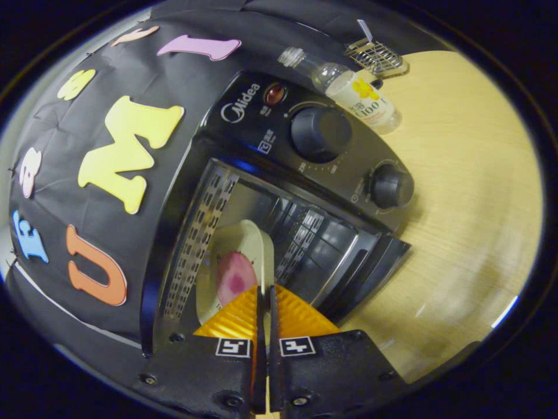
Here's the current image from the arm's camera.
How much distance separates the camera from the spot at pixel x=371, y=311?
14.8 centimetres
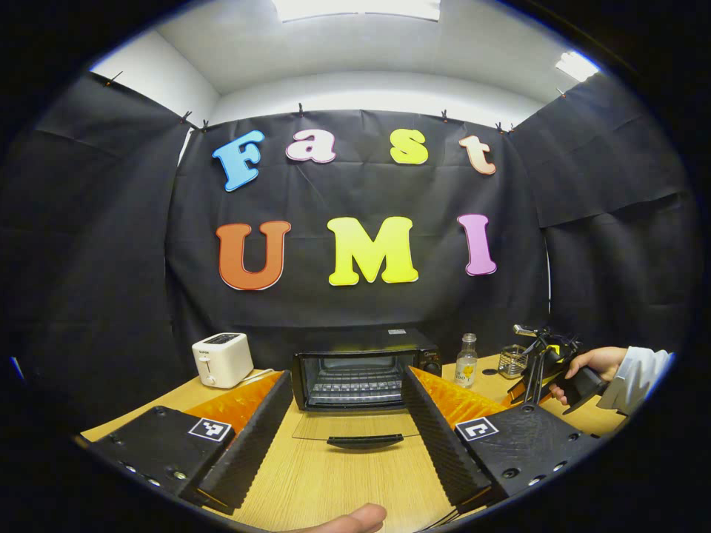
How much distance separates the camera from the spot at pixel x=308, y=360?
51.2 centimetres
